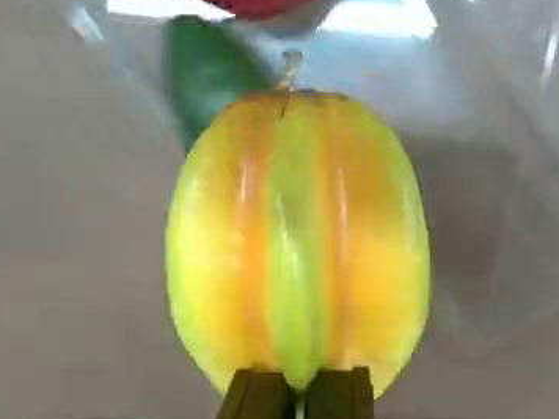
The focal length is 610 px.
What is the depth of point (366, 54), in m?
0.361
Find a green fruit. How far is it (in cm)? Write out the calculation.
Location: (212, 69)
Edge pixels: (166, 95), (238, 41)
Span in the image = sqrt((238 - 166)**2 + (95 - 41)**2) = 90 px
True span ~ 4.4 cm
Distance from the camera = focal length * true span / span in the image = 610 * 4.4 / 90 = 29.8 cm
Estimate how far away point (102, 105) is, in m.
0.382
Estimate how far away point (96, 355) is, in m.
0.423
